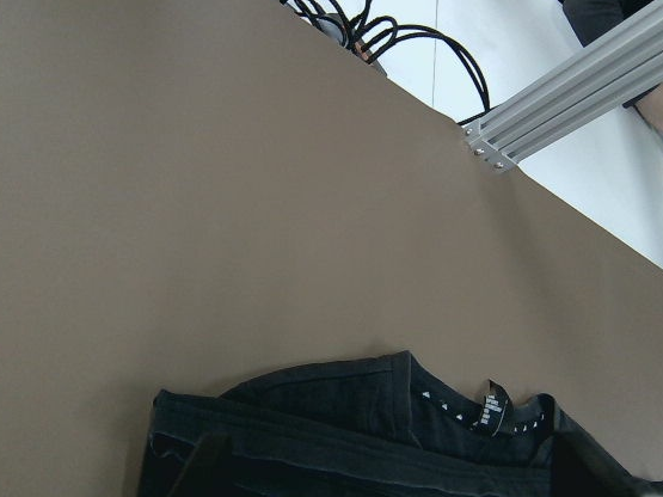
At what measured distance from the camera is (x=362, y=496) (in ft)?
1.204

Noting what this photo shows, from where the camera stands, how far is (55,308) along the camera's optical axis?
12.38 inches

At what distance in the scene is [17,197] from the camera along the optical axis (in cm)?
32.4

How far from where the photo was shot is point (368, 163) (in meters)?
0.521

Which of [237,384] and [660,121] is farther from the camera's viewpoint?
[660,121]

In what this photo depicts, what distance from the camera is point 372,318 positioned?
450 mm

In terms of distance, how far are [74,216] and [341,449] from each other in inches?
8.77

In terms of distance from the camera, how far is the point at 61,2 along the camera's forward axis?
390 millimetres

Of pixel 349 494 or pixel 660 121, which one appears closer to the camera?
pixel 349 494

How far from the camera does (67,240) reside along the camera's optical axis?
33.2 centimetres

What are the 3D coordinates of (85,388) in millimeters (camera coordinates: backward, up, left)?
(-309, -77, 135)

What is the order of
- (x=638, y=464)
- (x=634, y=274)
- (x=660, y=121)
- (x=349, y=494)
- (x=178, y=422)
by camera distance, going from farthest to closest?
(x=660, y=121) → (x=634, y=274) → (x=638, y=464) → (x=349, y=494) → (x=178, y=422)

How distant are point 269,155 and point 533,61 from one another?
73.5cm

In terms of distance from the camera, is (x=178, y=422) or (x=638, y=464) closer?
(x=178, y=422)

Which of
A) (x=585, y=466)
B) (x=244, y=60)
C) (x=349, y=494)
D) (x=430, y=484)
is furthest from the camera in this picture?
(x=244, y=60)

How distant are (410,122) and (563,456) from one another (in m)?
0.482

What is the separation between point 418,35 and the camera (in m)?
0.629

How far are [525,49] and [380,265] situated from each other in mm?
713

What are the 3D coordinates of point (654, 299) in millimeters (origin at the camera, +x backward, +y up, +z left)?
(-769, -71, -453)

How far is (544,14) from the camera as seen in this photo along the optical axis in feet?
3.775

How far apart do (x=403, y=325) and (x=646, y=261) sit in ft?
1.712

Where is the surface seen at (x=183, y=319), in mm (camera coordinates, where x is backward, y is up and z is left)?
(-357, -45, 94)

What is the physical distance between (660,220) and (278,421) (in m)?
0.986
